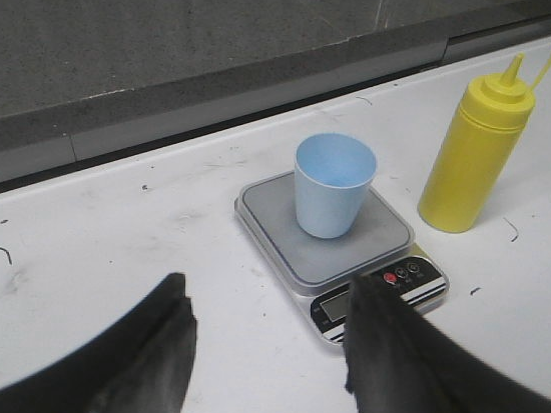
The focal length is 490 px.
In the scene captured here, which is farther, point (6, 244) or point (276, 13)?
point (276, 13)

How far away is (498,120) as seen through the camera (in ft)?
1.429

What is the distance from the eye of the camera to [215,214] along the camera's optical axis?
0.544 meters

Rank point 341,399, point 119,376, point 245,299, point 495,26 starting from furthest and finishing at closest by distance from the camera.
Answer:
point 495,26 → point 245,299 → point 341,399 → point 119,376

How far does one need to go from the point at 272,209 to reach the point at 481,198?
21.5cm

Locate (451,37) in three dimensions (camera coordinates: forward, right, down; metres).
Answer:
(0.748, 0.268, -0.258)

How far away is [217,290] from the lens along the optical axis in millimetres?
475

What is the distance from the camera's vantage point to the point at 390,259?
0.482 meters

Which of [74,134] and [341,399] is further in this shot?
[74,134]

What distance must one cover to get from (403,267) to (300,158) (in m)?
0.149

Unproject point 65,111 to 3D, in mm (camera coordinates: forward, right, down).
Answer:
(519, -221, -100)

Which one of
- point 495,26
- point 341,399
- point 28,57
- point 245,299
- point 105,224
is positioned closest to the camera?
point 341,399

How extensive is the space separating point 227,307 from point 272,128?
0.282 m

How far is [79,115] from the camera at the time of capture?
53.1cm

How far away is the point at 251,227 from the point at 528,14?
2.061 feet

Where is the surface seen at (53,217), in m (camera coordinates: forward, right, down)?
(0.527, -0.236, 0.012)

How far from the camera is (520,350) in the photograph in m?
0.444

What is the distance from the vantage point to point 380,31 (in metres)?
0.665

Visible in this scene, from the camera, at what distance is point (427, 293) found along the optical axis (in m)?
0.464

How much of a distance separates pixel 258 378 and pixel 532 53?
72.6 centimetres

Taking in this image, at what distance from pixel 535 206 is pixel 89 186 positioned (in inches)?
20.23

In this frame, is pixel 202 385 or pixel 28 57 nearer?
pixel 202 385

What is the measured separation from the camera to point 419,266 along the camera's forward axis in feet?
1.585
